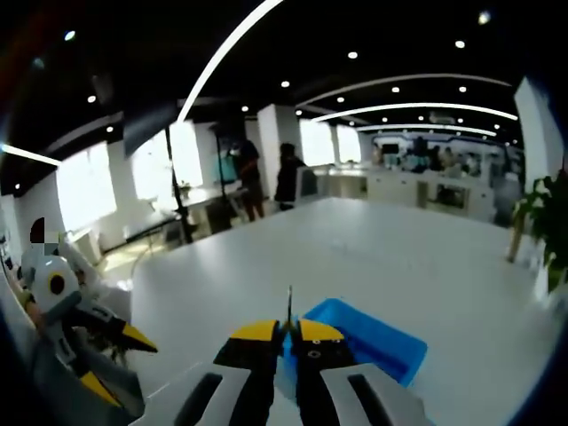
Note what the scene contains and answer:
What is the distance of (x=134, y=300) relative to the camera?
34.9 centimetres

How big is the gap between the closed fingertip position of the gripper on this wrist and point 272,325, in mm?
35

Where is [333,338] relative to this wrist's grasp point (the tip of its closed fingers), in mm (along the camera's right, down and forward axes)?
(19, -6, -46)

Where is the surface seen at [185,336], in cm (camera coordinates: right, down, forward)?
(-18.4, 20.0, 26.3)

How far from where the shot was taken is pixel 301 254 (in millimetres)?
531

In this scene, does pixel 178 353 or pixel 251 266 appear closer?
pixel 178 353

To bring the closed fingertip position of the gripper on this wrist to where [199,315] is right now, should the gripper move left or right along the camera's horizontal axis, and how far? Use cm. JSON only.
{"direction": "left", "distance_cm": 17.9}

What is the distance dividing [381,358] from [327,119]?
5592 mm

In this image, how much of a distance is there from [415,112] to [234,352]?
5692 millimetres

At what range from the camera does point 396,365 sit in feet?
0.558

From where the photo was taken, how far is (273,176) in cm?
391.1

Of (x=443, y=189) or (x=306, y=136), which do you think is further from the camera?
(x=306, y=136)

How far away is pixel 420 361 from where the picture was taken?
0.140 metres

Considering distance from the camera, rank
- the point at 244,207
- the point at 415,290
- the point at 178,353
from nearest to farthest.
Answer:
the point at 178,353, the point at 415,290, the point at 244,207

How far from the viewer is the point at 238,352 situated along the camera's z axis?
64mm

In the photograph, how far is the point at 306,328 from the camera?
0.093m

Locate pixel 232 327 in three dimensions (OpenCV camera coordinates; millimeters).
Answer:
(-96, 180, 290)

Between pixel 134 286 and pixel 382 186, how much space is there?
2684mm

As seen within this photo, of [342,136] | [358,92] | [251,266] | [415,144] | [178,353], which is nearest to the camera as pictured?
[178,353]

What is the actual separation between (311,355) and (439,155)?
5.266m

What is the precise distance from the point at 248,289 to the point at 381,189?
2.458m

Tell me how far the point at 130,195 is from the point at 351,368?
14.169 feet

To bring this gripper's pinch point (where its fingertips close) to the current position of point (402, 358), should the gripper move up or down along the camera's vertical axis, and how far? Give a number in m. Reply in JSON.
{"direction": "down", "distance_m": 0.114}

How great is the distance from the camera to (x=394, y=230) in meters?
0.601

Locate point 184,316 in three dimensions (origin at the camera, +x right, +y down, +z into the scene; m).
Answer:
(-0.211, 0.185, 0.315)

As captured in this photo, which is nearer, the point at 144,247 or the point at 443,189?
the point at 144,247

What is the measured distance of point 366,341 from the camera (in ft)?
0.726
